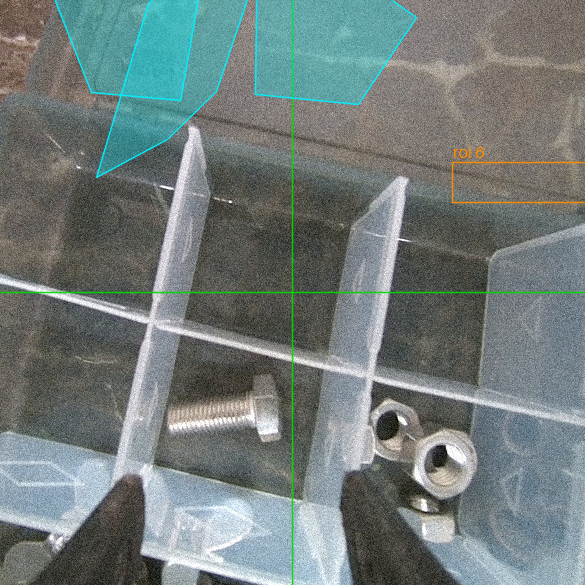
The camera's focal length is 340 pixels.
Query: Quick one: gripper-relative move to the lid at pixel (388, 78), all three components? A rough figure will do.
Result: About 75 mm to the right, 105 mm up and 145 mm forward.
